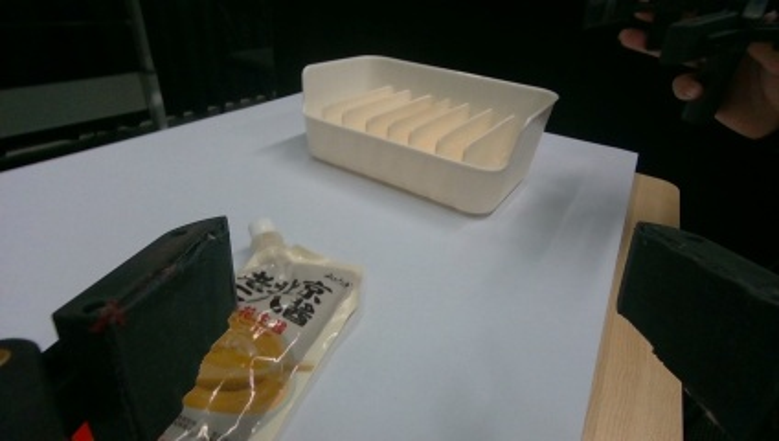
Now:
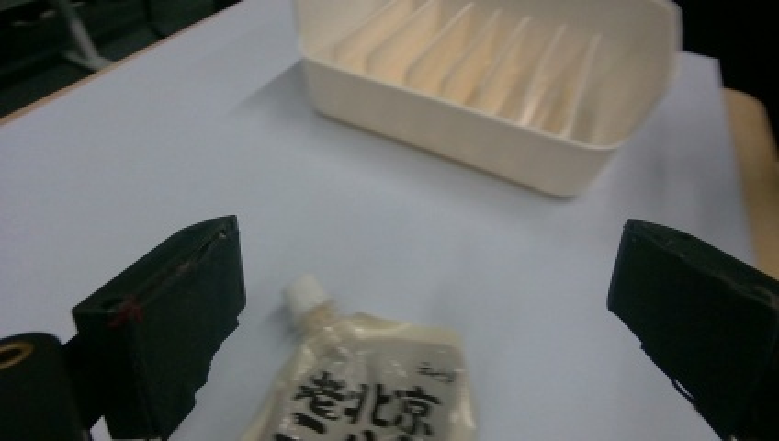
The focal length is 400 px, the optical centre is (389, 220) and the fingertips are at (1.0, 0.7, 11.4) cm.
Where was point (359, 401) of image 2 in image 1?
[279, 288]
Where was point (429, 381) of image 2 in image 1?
[329, 281]
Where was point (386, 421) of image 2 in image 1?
[293, 293]
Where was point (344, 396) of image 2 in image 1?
[270, 285]
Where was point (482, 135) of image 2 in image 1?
[413, 164]
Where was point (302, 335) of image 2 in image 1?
[254, 251]
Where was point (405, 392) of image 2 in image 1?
[309, 281]
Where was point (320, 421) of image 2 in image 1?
[250, 290]
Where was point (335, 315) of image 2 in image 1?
[278, 242]
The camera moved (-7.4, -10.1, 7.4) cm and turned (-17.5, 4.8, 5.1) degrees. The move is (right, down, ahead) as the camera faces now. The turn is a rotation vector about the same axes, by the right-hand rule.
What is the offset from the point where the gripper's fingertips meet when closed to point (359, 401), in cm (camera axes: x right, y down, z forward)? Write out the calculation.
Match in image 1: (279, 288)
Lens distortion: small
With the camera's turn undone = (279, 288) rotated by (17.5, -4.8, -5.1) degrees = (244, 176)
Shift in y = 176 − 401 = -225 px
Pixels from centre = 176 − 220 = -44 px
Depth = (focal length × move down − pixels from centre × move ahead) ÷ shift = (400 × (-10.1) − (-44) × 7.4) ÷ (-225) = (-4040 − (-325.6)) ÷ (-225) = -3714.4 ÷ (-225) = 16.5 cm
Right of the camera = (x − centre x) × depth ÷ focal length = (359 − 389) × 16.5 ÷ 400 = -1.2 cm
Down from the camera = (y − centre y) × depth ÷ focal length = (401 − 220) × 16.5 ÷ 400 = 7.5 cm
Offset = (right, down, depth) − fingertips = (-1.2, 7.5, 16.5) − (1.0, 0.7, 11.4) = (-2.2, 6.8, 5.1) cm
Is that point where the fingertips would close? no
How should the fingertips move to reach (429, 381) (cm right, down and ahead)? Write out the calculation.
Match in image 1: (329, 281)
Lens distortion: small
With the camera's turn undone = (329, 281) rotated by (17.5, -4.8, -5.1) degrees = (294, 165)
Shift in y = 165 − 381 = -216 px
Pixels from centre = 165 − 220 = -55 px
Depth = (focal length × move down − pixels from centre × move ahead) ÷ shift = (400 × (-10.1) − (-55) × 7.4) ÷ (-216) = (-4040 − (-407)) ÷ (-216) = -3633 ÷ (-216) = 16.8 cm
Right of the camera = (x − centre x) × depth ÷ focal length = (429 − 389) × 16.8 ÷ 400 = 1.7 cm
Down from the camera = (y − centre y) × depth ÷ focal length = (381 − 220) × 16.8 ÷ 400 = 6.8 cm
Offset = (right, down, depth) − fingertips = (1.7, 6.8, 16.8) − (1.0, 0.7, 11.4) = (0.7, 6.1, 5.4) cm
Is that point where the fingertips would close? no
